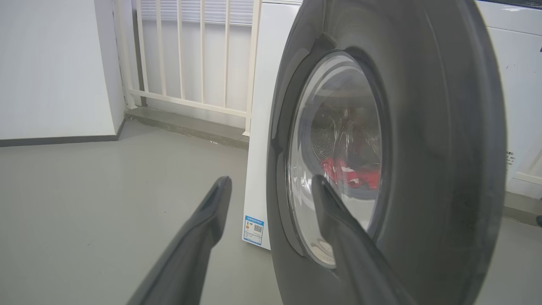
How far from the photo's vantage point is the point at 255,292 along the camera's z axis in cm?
55.3

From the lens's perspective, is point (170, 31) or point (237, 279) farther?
point (170, 31)

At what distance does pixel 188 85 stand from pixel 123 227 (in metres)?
0.932

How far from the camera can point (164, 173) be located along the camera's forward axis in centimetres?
104.4

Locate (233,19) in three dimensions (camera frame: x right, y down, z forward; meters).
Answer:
(-0.204, -0.686, 1.080)

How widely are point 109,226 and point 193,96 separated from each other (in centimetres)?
90.6

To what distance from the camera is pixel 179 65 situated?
1285 mm

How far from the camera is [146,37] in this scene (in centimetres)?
125.1

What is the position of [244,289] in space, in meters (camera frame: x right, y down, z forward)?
(-0.074, 0.393, 0.557)

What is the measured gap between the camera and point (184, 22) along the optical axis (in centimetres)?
116.4

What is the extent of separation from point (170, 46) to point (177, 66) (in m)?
0.120

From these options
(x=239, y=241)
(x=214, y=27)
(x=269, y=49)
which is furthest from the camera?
(x=214, y=27)

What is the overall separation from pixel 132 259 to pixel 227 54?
1057mm

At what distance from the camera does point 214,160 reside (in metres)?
1.210

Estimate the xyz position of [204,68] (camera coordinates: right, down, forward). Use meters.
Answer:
(-0.414, -0.489, 1.260)

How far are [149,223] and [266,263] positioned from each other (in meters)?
0.451

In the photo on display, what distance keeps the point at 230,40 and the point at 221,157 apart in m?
0.680

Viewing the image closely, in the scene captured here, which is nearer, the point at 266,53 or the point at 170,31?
the point at 266,53

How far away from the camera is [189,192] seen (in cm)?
92.4

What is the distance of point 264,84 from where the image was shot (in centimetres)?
47.5

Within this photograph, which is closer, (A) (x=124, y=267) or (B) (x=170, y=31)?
(A) (x=124, y=267)

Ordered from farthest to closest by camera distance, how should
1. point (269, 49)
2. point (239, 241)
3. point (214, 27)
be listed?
point (214, 27), point (239, 241), point (269, 49)

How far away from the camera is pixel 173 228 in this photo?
2.393 feet
